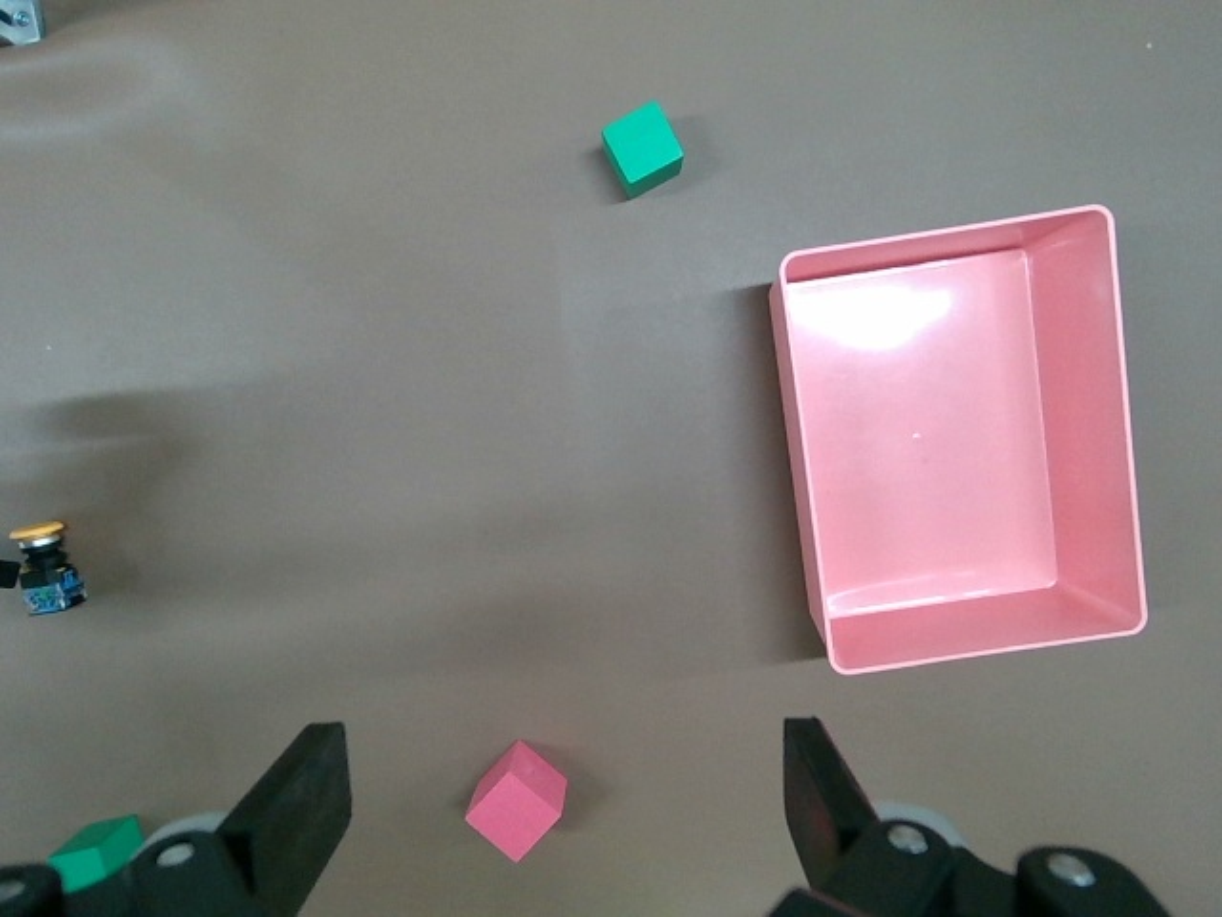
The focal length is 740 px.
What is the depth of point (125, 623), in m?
0.681
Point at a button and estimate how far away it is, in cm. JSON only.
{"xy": [44, 566], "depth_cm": 64.4}
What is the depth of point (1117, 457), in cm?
55.8
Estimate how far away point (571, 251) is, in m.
0.636
